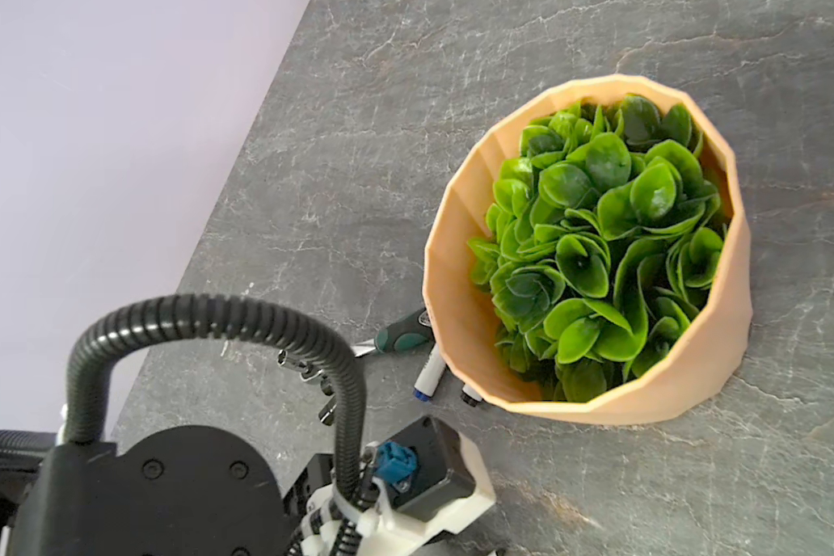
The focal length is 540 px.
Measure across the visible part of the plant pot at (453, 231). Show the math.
True span: about 13.8 cm
Edge pixels: (587, 79), (587, 423)
Span in the image = 423 - 79 = 344 px
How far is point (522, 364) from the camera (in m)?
0.247
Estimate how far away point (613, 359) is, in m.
0.206
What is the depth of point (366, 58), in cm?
58.1
